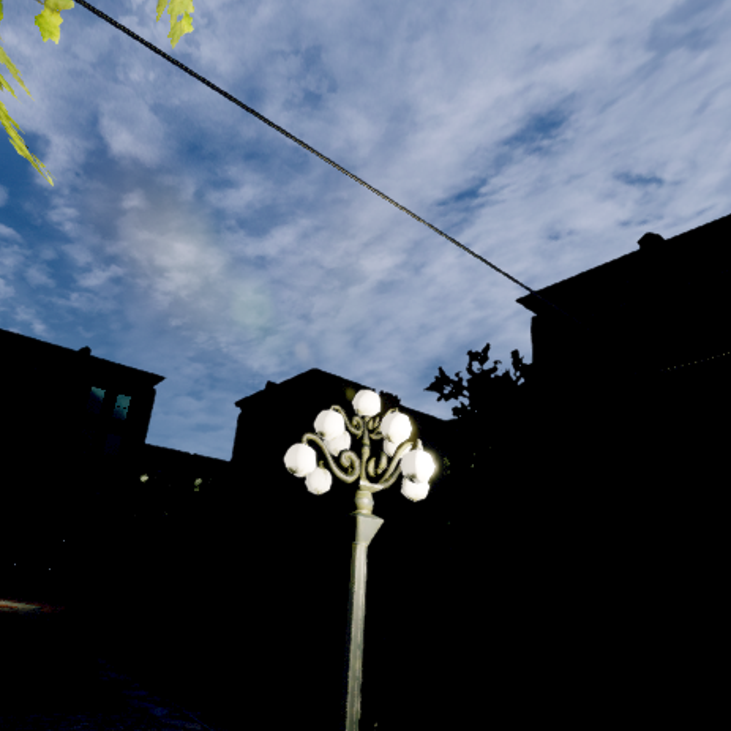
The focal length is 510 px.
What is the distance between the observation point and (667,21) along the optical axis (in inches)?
3240

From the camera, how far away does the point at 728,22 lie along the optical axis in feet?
254

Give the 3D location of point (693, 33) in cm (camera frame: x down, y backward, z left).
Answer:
(-4922, -8057, -4812)

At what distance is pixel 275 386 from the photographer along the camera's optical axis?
37.5 meters

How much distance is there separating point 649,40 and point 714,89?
42.9 ft

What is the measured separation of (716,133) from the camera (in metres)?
81.0

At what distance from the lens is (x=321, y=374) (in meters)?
34.3

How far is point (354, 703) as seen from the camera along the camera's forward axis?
139 inches

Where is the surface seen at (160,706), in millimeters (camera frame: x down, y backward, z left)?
(5408, -7630, 3302)

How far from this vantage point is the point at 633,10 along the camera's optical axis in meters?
84.7

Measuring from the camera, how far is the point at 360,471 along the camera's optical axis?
4.19m

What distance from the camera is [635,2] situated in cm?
8424

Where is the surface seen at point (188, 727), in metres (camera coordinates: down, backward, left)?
(5.11, -6.83, 2.54)
